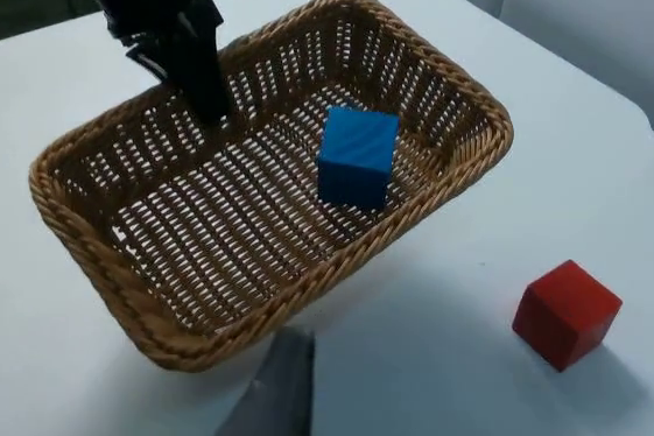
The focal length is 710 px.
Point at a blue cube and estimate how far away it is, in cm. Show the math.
Location: (356, 156)
Edge pixels: (348, 204), (363, 111)
Span in the image = √((363 − 348)² + (204 − 111)²) = 94 px
True span ≈ 6.4 cm
Depth = focal length × true span / span in the image = 710 × 6.4 / 94 = 48.3 cm
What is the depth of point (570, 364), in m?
0.525
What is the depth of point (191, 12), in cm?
44.1
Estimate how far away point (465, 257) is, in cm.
60.2
